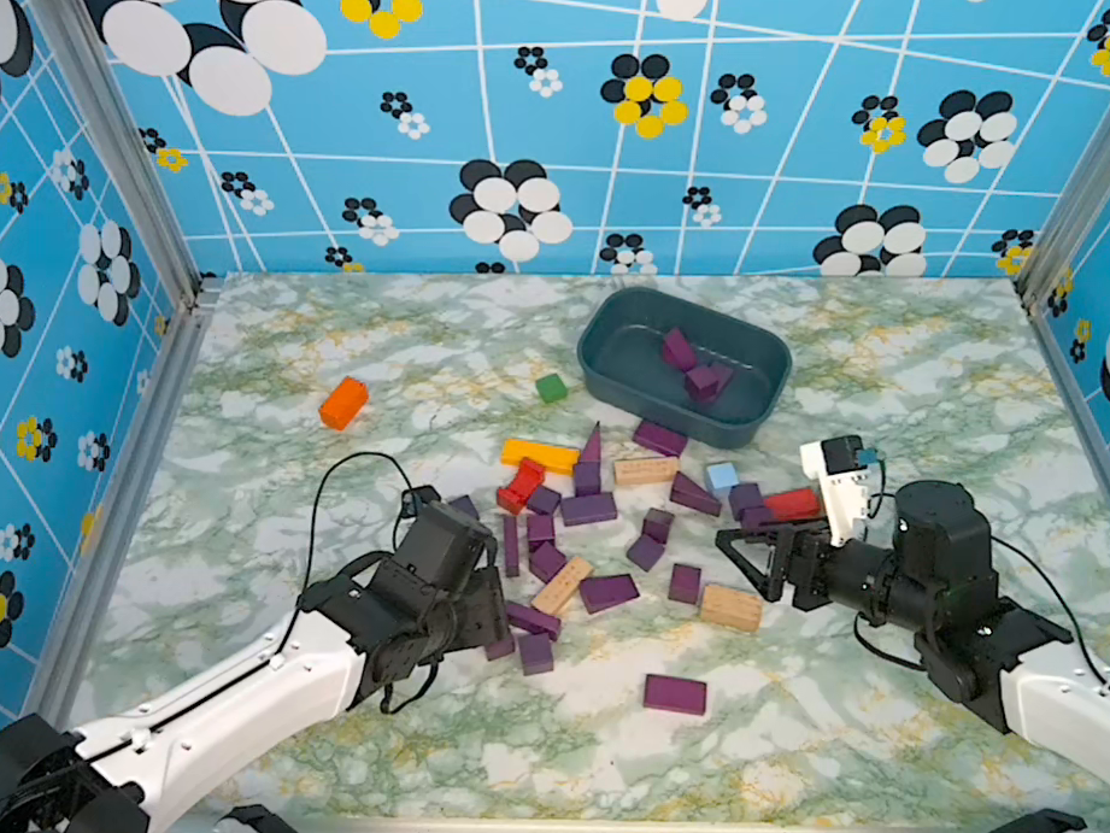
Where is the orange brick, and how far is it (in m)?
(342, 404), 1.085 m
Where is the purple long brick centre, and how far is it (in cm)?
(600, 593), 93.7 cm
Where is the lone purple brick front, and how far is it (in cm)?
(688, 696), 86.7 cm
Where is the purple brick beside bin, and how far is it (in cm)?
(652, 436), 105.8 cm
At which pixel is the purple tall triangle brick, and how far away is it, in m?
(588, 485), 1.012 m
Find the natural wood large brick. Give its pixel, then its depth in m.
(721, 605), 0.905 m
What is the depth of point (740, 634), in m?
0.913
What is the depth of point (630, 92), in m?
1.047
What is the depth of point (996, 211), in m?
1.176
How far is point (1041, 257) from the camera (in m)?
1.210
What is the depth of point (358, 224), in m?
1.202
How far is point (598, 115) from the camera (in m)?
1.071
